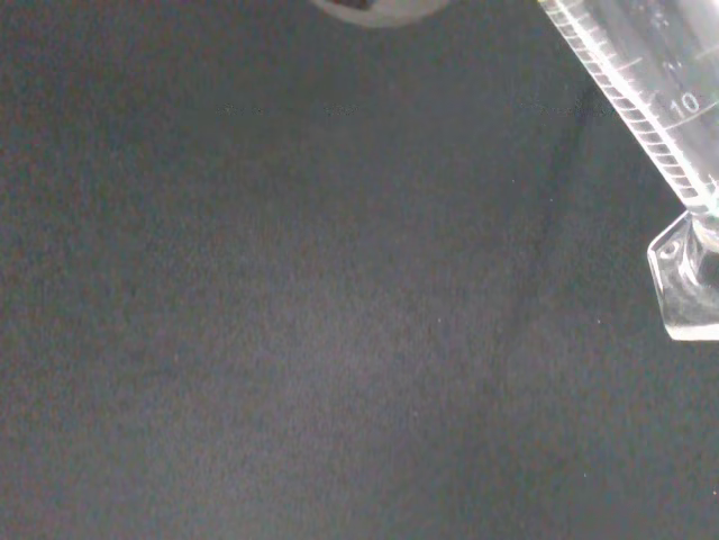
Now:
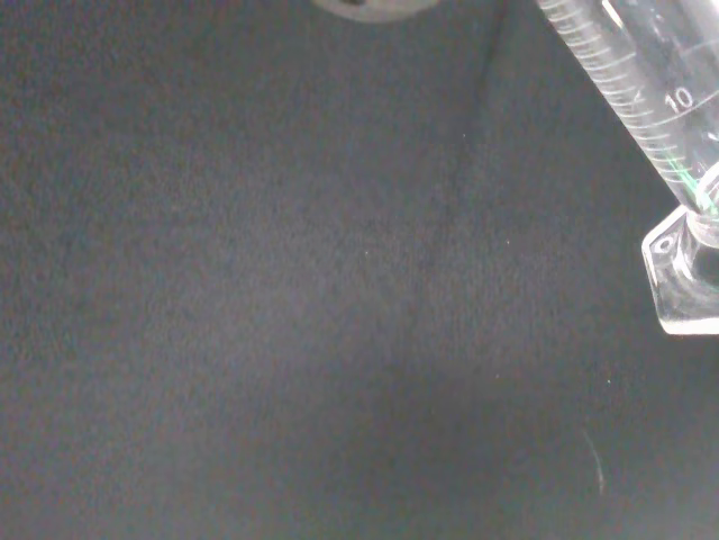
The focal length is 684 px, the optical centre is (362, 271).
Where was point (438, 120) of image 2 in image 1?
[523, 184]
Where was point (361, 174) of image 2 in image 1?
[437, 236]
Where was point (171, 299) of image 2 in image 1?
[231, 356]
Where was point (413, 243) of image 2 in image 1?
[491, 314]
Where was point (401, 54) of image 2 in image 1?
[485, 113]
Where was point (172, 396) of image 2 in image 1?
[224, 462]
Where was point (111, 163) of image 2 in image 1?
[183, 211]
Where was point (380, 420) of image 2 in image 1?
[447, 511]
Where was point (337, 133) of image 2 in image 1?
[414, 191]
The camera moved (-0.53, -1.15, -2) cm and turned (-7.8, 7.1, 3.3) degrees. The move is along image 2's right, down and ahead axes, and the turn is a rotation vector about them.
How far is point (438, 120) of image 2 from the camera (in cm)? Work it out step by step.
Same point in image 1: (523, 184)
Lens distortion: small
Corrected for the turn = (523, 184) rotated by (7.8, -7.1, -3.3) degrees = (431, 83)
Parallax in y = 83 − 120 = -37 px
Pixels from centre = 83 − 271 = -188 px
Depth = (focal length × move down − pixels from centre × move ahead) / parallax = (684 × (-1.15) − (-188) × (-2)) / (-37) = (-786.6 − 376) / (-37) = -1162.6 / (-37) = 31.4 cm
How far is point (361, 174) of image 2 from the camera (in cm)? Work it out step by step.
Same point in image 1: (437, 236)
Lens distortion: small
Corrected for the turn = (437, 236) rotated by (7.8, -7.1, -3.3) degrees = (348, 140)
Parallax in y = 140 − 174 = -34 px
Pixels from centre = 140 − 271 = -131 px
Depth = (focal length × move down − pixels from centre × move ahead) / parallax = (684 × (-1.15) − (-131) × (-2)) / (-34) = (-786.6 − 262) / (-34) = -1048.6 / (-34) = 30.8 cm
